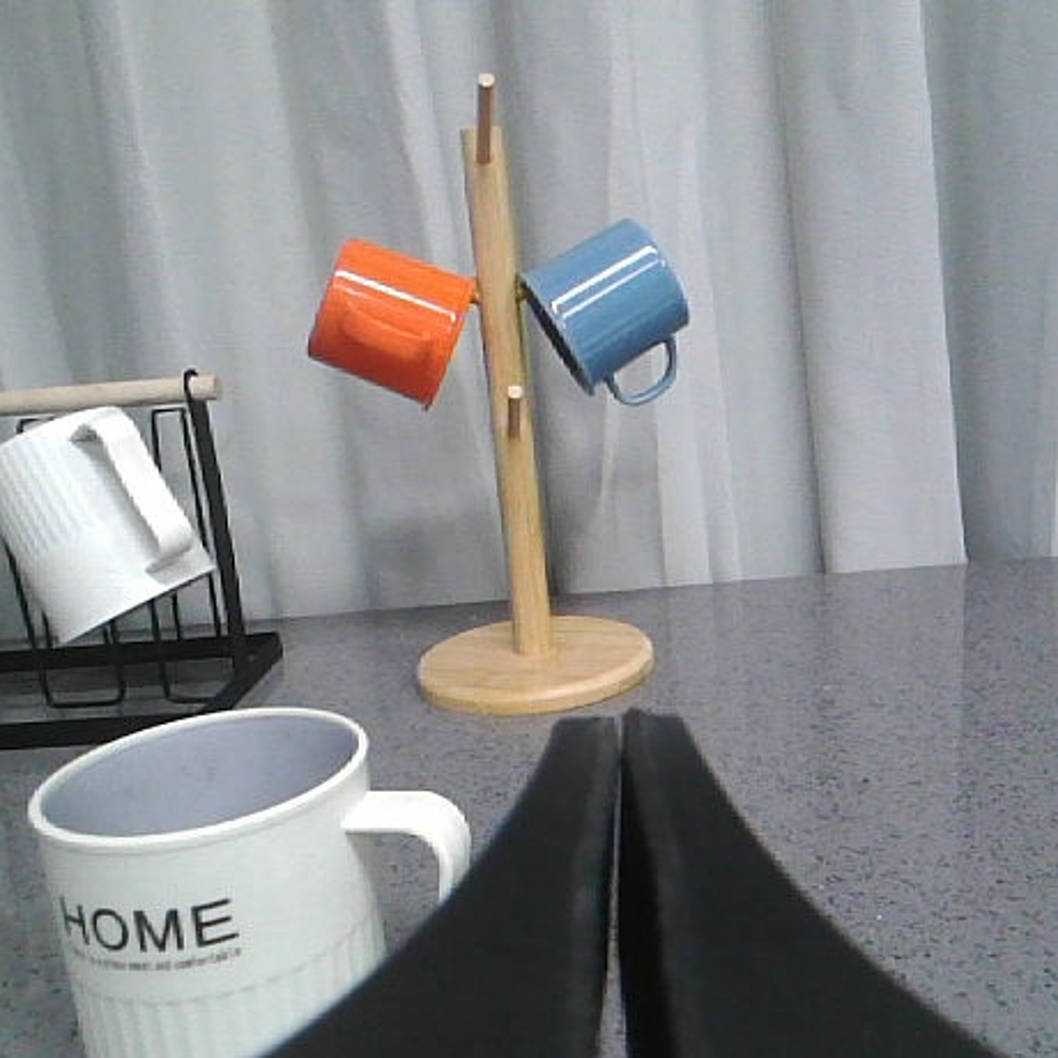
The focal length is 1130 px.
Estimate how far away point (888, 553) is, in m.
0.804
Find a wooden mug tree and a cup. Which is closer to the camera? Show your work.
Wooden mug tree: at (537, 661), depth ~ 64.3 cm
Cup: at (215, 907), depth ~ 26.1 cm
Depths: 26.1 < 64.3
Answer: cup
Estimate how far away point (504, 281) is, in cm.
61.4
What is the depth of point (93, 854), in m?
0.257
